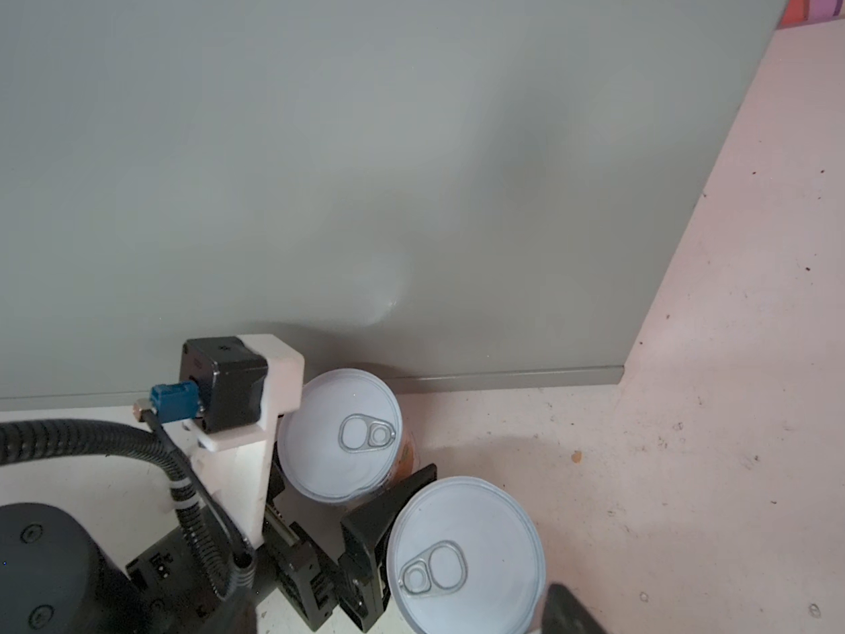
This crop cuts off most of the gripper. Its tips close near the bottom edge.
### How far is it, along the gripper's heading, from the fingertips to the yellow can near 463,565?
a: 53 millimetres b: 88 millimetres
b

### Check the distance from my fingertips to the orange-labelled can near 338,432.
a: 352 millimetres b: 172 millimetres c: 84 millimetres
b

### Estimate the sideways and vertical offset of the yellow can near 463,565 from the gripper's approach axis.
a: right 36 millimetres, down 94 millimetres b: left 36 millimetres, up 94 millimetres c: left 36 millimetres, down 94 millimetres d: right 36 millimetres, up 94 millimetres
a

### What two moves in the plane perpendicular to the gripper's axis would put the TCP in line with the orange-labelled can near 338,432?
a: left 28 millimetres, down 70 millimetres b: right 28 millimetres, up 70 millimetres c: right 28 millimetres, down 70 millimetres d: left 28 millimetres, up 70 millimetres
a

